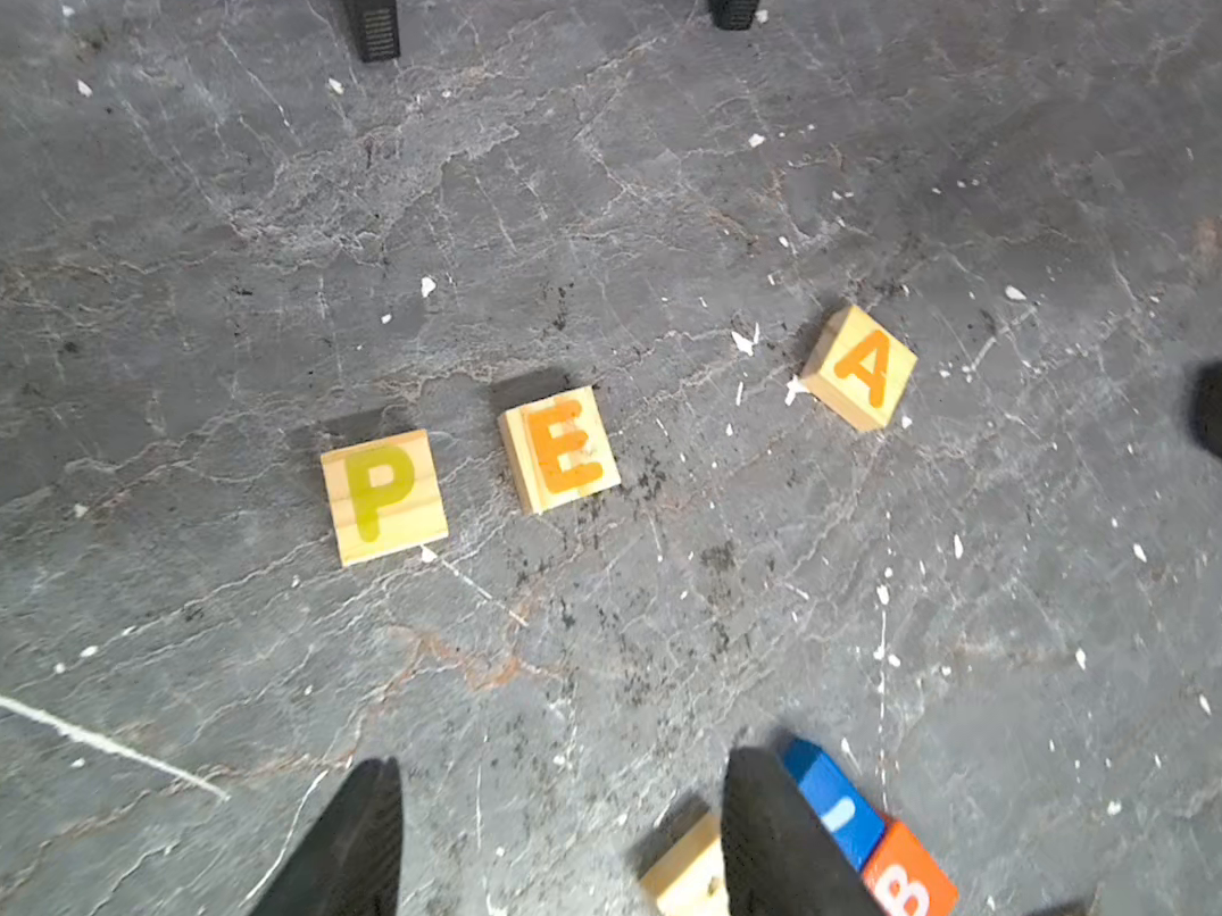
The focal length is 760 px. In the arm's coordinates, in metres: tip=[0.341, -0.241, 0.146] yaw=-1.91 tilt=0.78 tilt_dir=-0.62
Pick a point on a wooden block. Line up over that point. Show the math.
Wooden block: at (555, 431)
Going straight down, the gripper lands at: (440, 691)
Gap right in the picture ~ 0.030 m
Gap up in the picture ~ 0.069 m
Picture right, in the arm's axes = (cos(yaw), sin(yaw)) = (cos(-1.91), sin(-1.91)) = (-0.333, -0.943)
Picture up, in the arm's axes = (-sin(yaw), cos(yaw)) = (0.943, -0.333)
Move = gap right * picture right + gap up * picture up = 0.030 * (-0.333, -0.943) + 0.069 * (0.943, -0.333) = (0.055, -0.051) m
Target = tip + move = (0.341, -0.241) + (0.055, -0.051) = (0.396, -0.292) m
Distance to move = sqrt(0.055**2 + (-0.051)**2) = 0.075 m
Already lined up (within 0.02 m)? 0.075 >= 0.02, so no
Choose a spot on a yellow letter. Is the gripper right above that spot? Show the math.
Yellow letter: at (388, 455)
Going straight down, the gripper lands at: (440, 691)
Gap right in the picture ~ -0.018 m
Gap up in the picture ~ 0.060 m
Picture right, in the arm's axes = (cos(yaw), sin(yaw)) = (cos(-1.91), sin(-1.91)) = (-0.333, -0.943)
Picture up, in the arm's axes = (-sin(yaw), cos(yaw)) = (0.943, -0.333)
Move = gap right * picture right + gap up * picture up = -0.018 * (-0.333, -0.943) + 0.060 * (0.943, -0.333) = (0.063, -0.003) m
Target = tip + move = (0.341, -0.241) + (0.063, -0.003) = (0.404, -0.244) m
Distance to move = sqrt(0.063**2 + (-0.003)**2) = 0.063 m
Lined up (within 0.02 m)? 0.063 >= 0.02, so no
